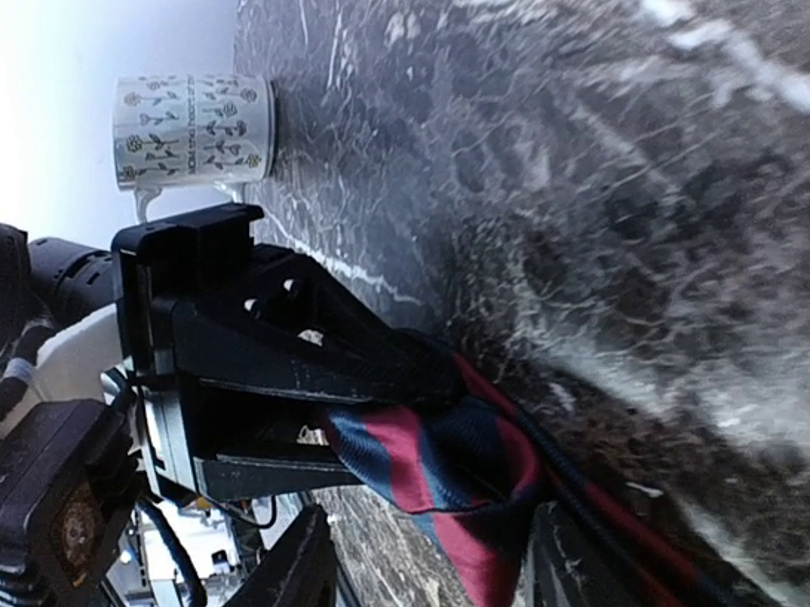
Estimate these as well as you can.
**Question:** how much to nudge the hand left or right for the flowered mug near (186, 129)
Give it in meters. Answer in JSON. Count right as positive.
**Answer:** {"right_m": -0.167}

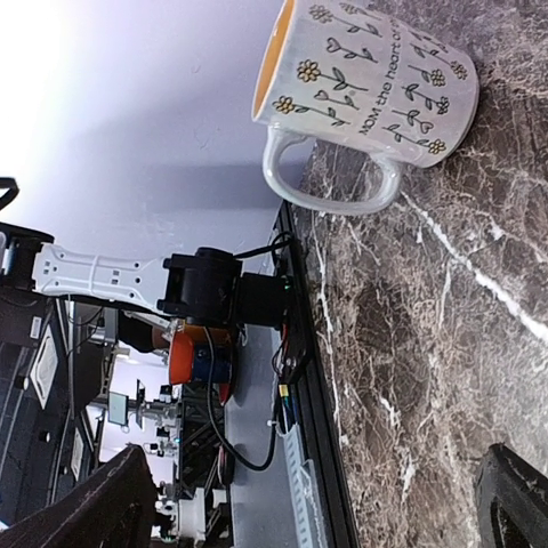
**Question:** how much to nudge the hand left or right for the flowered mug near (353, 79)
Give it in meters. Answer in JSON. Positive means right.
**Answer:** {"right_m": 0.019}

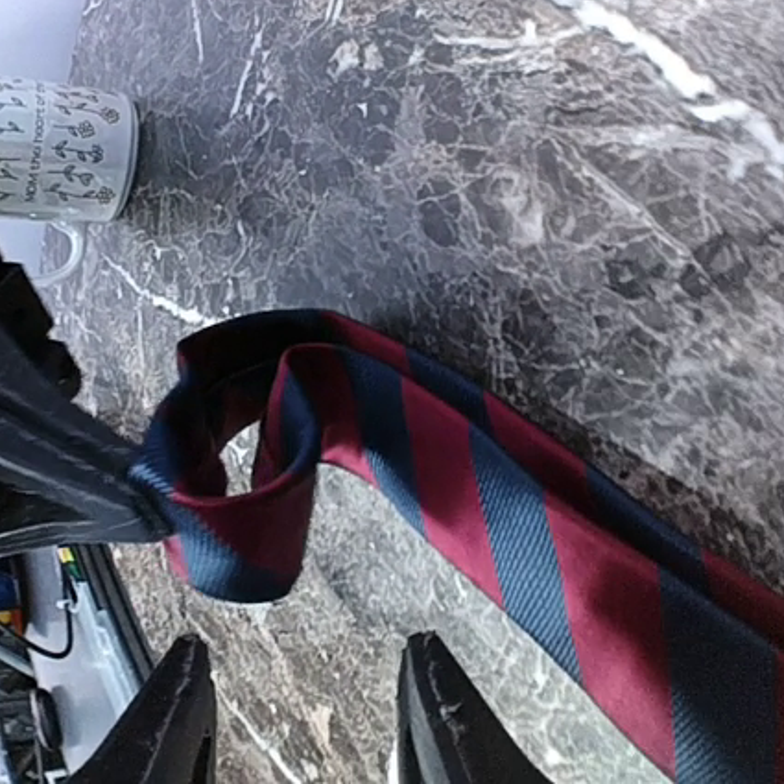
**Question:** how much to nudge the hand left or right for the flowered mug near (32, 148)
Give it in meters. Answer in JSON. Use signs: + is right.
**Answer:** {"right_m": -0.152}

